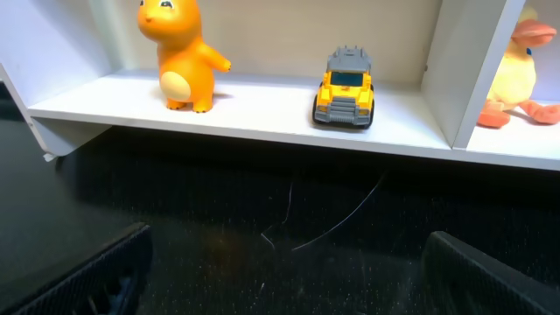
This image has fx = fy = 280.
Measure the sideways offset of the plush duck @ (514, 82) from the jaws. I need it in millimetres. right by 238
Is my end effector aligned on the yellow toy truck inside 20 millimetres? No.
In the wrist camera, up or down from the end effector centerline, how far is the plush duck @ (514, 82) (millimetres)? up by 13
